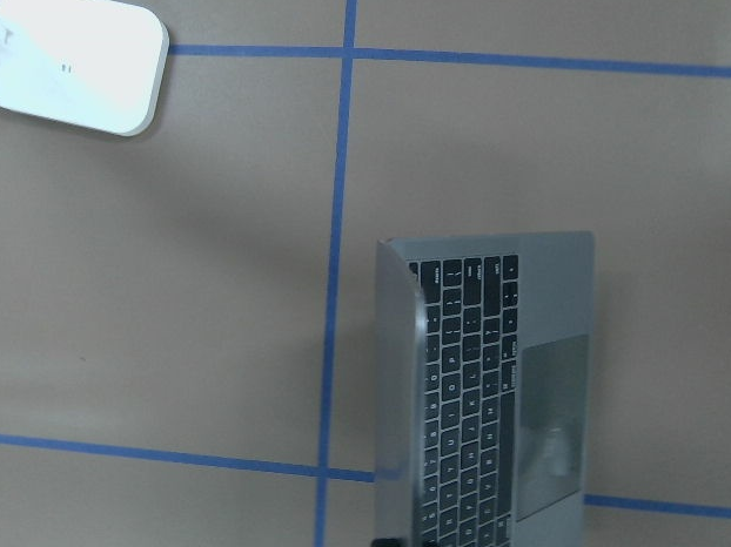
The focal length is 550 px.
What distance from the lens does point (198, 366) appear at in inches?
20.90

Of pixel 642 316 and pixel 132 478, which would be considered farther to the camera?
pixel 132 478

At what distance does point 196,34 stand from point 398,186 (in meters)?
0.244

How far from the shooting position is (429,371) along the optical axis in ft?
1.130

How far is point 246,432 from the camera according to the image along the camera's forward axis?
52.7 cm

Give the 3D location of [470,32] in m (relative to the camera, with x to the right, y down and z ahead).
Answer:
(0.097, -0.223, 0.504)

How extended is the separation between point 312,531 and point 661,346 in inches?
14.48

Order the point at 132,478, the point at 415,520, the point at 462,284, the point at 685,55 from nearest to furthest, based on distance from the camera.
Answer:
the point at 415,520 < the point at 462,284 < the point at 685,55 < the point at 132,478

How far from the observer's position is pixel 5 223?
1.788ft

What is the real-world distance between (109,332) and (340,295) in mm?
232

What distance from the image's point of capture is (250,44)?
521 mm

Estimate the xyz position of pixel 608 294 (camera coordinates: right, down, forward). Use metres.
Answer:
(0.220, 0.019, 0.494)

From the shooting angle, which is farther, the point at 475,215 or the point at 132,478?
the point at 132,478

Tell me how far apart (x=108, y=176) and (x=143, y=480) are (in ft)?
0.989

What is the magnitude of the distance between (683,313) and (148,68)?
541 mm

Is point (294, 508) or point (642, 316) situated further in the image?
point (294, 508)

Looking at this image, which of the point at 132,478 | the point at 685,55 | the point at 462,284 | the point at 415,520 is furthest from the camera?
the point at 132,478

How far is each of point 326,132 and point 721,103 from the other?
35.6cm

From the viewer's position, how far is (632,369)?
1.615 feet

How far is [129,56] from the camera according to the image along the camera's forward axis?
51.5 cm

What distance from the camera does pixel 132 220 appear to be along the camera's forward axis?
0.534 meters

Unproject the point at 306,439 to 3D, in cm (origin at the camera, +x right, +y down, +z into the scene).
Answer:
(-5.7, 15.9, 52.2)

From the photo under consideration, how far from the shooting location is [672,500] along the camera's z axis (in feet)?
1.615
